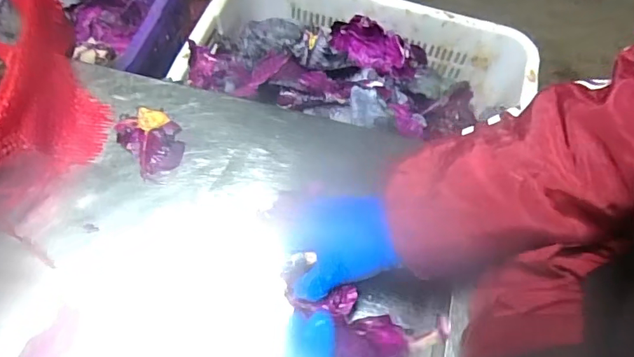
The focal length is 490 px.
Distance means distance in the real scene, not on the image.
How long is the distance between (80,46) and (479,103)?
0.800 meters

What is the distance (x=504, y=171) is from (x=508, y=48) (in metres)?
0.696

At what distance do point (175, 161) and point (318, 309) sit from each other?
0.743 feet

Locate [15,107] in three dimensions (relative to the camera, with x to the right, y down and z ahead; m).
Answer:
(-0.294, -0.069, 0.477)

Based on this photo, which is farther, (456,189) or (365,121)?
(365,121)

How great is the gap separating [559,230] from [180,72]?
686mm

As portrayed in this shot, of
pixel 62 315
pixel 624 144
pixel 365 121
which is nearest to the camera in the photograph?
pixel 624 144

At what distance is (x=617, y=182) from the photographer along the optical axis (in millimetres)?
301

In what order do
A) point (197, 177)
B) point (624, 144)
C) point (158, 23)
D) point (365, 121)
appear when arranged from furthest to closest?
point (158, 23)
point (365, 121)
point (197, 177)
point (624, 144)

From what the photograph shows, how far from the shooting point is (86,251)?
488mm

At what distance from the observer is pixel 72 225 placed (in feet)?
1.640

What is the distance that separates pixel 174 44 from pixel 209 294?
0.678 metres

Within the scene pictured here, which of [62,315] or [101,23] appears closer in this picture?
[62,315]

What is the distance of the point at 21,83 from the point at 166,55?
52.8 centimetres

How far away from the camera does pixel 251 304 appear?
0.468 meters

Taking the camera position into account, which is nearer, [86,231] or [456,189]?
[456,189]

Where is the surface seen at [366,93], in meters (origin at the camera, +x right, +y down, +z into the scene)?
(0.066, -0.113, 0.655)

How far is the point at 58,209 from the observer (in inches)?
19.96

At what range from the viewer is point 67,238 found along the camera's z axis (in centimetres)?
49.3

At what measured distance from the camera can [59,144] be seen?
53.0 centimetres

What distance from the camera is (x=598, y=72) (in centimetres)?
163.3

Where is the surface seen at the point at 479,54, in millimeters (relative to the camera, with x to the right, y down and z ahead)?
(316, -241, 953)

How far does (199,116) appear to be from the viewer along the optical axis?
0.553 metres
